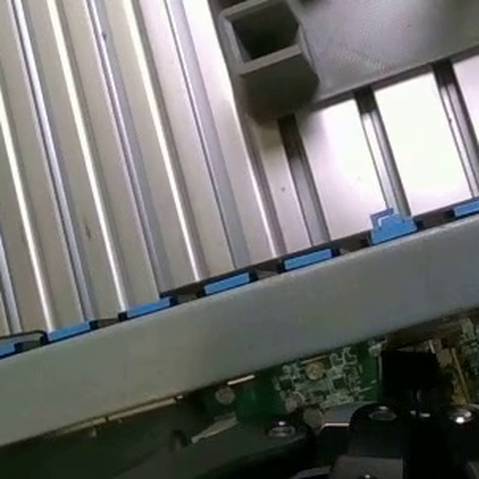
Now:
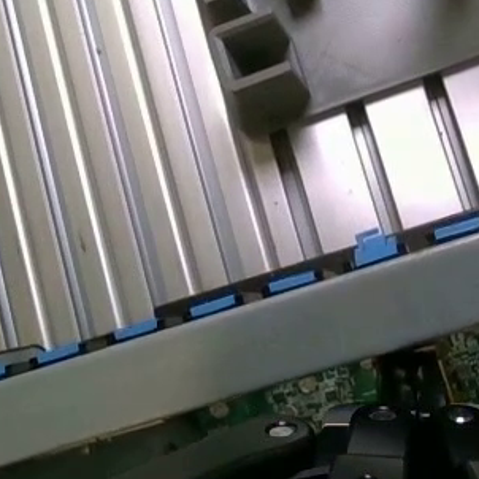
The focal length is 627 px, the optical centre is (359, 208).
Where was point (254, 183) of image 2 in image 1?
[261, 169]
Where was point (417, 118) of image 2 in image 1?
[427, 104]
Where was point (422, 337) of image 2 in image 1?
[441, 314]
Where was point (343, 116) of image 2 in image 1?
[351, 102]
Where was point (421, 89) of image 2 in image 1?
[430, 75]
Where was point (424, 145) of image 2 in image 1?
[433, 131]
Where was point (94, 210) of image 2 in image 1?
[99, 195]
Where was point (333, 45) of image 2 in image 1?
[342, 30]
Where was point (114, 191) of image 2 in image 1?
[120, 176]
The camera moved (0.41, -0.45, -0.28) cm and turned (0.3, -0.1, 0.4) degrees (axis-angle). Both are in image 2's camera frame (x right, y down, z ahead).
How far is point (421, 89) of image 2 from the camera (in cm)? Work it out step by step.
Same point in image 1: (430, 75)
Lens distortion: small
With the camera's turn undone = (430, 75) rotated by (-0.3, 0.1, -0.4) degrees = (430, 78)
Parallax in y = 78 - 89 = -11 px
Pixels from centre = 78 - 208 = -130 px
Depth = (focal length * move down - pixels from centre * move ahead) / parallax = (627 * (-0.45) - (-130) * (-0.28)) / (-11) = (-282.15 - 36.4) / (-11) = -318.55 / (-11) = 29.0 cm
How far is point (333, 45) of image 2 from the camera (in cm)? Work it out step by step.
Same point in image 1: (342, 30)
Lens distortion: small
With the camera's turn undone = (342, 30) rotated by (-0.3, 0.1, -0.4) degrees = (342, 34)
Parallax in y = 34 - 45 = -11 px
Pixels from centre = 34 - 208 = -174 px
Depth = (focal length * move down - pixels from centre * move ahead) / parallax = (627 * (-0.45) - (-174) * (-0.28)) / (-11) = (-282.15 - 48.72) / (-11) = -330.87 / (-11) = 30.1 cm
